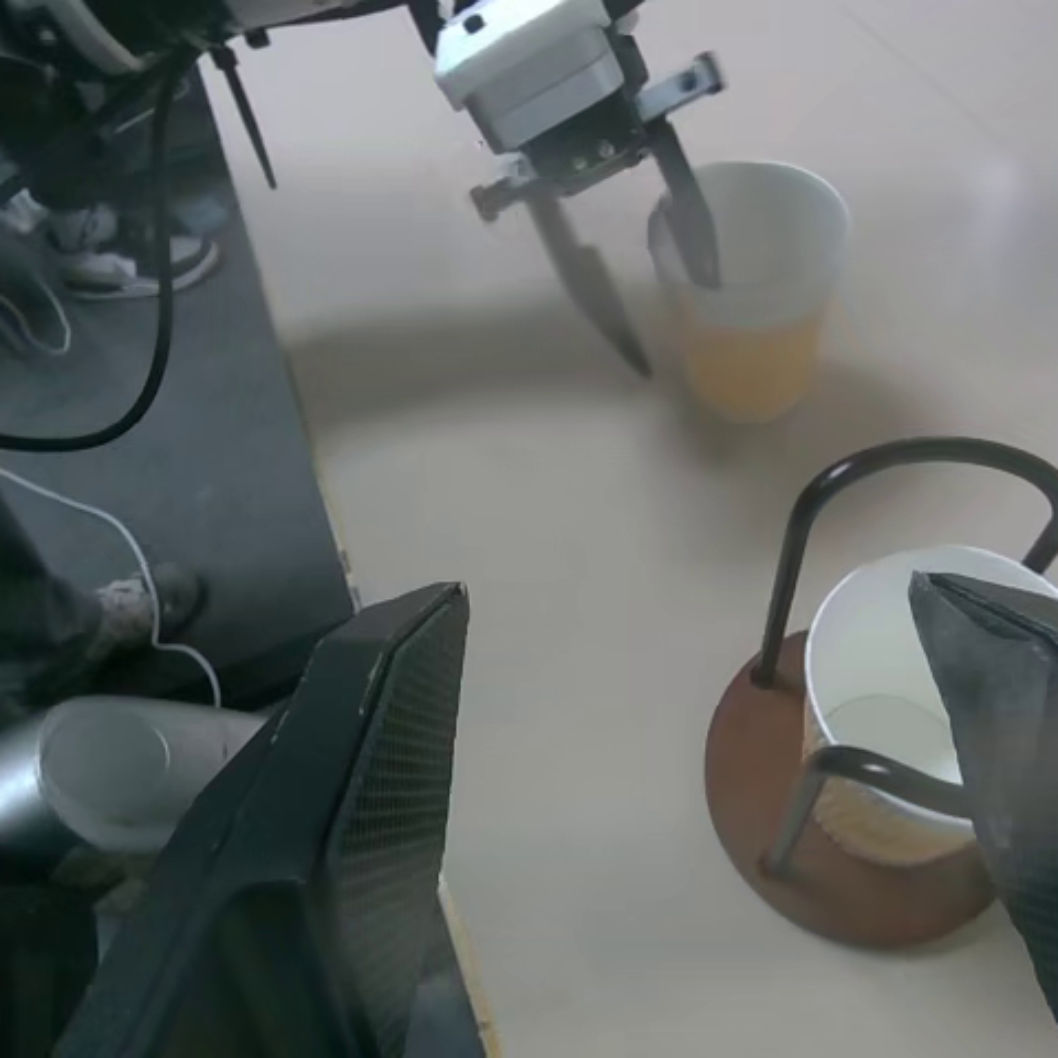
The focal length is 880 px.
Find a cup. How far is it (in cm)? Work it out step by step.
Position in the image: (739, 364)
Edges: (705, 402), (766, 161)
Span in the image = √((766 - 705)² + (402 - 161)²) = 249 px
Real span ≈ 9.5 cm
Distance from the camera = focal length · real span / span in the image = 880 · 9.5 / 249 = 33.6 cm
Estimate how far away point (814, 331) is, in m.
0.34
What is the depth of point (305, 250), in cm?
43.7
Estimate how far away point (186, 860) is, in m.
0.06
